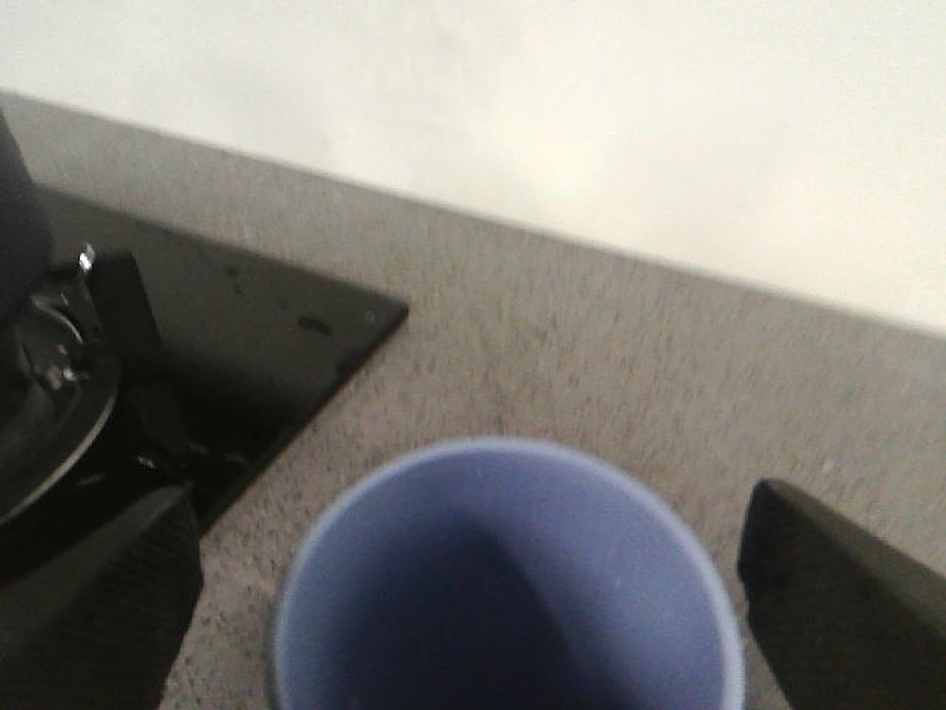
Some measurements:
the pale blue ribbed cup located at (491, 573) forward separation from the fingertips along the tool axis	45 millimeters.
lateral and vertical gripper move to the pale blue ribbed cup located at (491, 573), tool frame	Right: 3 millimeters and down: 43 millimeters.
